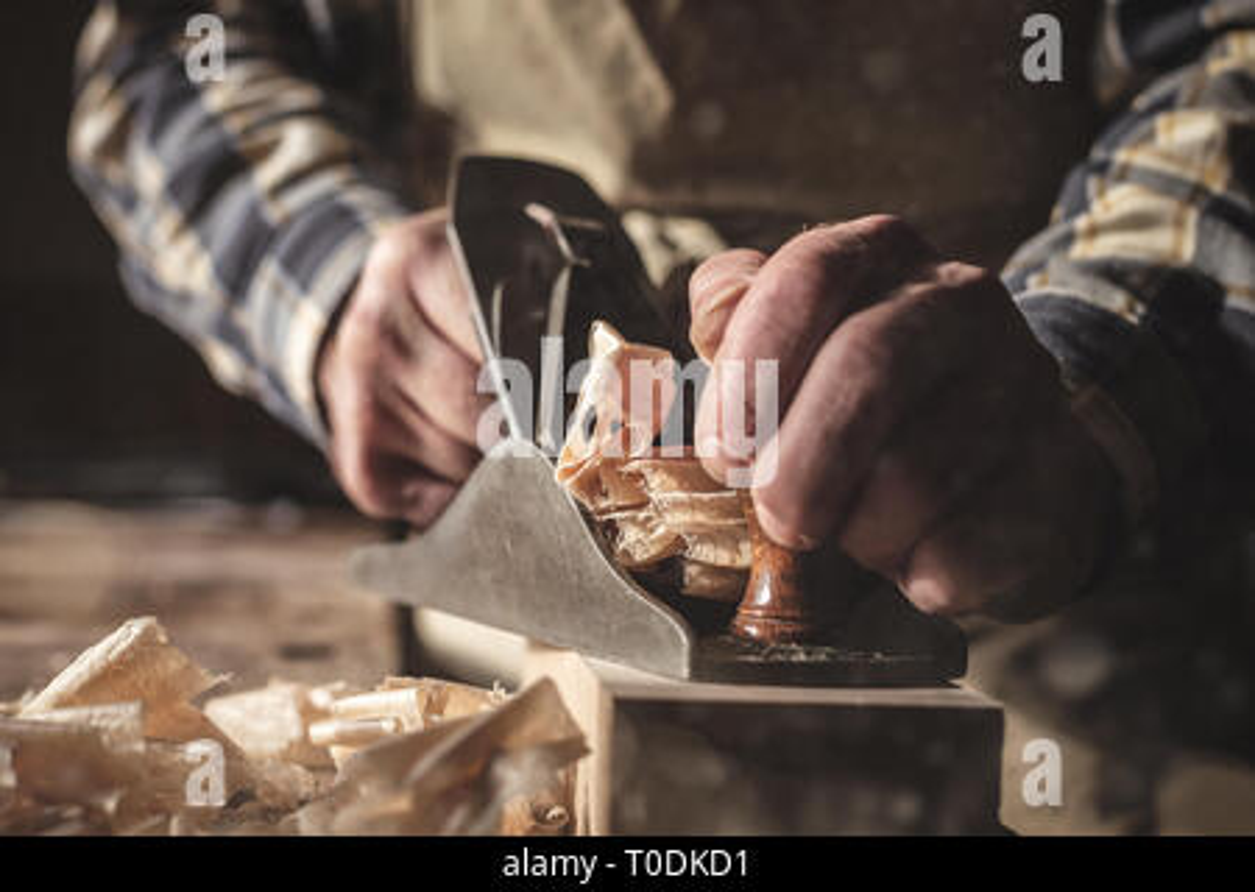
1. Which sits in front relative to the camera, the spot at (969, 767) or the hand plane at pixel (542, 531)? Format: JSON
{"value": "spot at (969, 767)"}
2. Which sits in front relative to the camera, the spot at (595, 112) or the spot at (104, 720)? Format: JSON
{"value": "spot at (104, 720)"}
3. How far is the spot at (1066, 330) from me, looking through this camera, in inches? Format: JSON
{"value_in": 16.8}
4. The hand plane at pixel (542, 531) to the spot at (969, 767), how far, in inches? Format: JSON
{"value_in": 5.1}
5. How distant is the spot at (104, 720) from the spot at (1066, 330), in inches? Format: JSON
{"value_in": 9.3}
